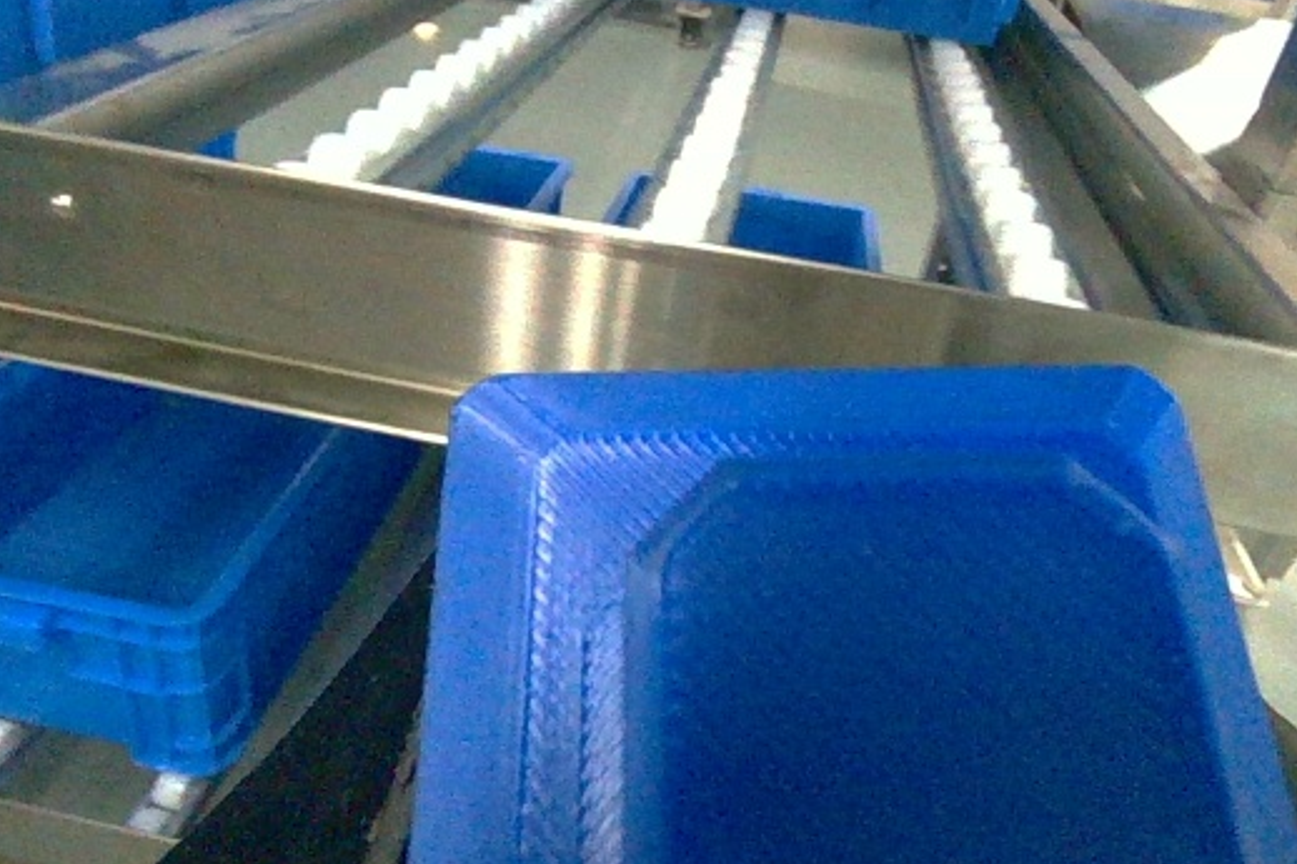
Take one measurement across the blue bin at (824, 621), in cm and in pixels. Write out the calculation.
Physical span ≈ 5.2 cm
Endpoints: (434, 621), (1235, 621)
Span in pixels = 1235 - 434 = 801 px
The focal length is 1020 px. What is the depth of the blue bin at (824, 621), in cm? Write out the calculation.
Distance = focal length × physical span / span in pixels = 1020 × 5.2 / 801 = 6.6 cm
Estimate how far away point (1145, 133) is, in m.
0.517
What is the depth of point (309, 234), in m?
0.338
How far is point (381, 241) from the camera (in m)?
0.335
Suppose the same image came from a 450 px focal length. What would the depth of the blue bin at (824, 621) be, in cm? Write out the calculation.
Distance = focal length × physical span / span in pixels = 450 × 5.2 / 801 = 2.9 cm
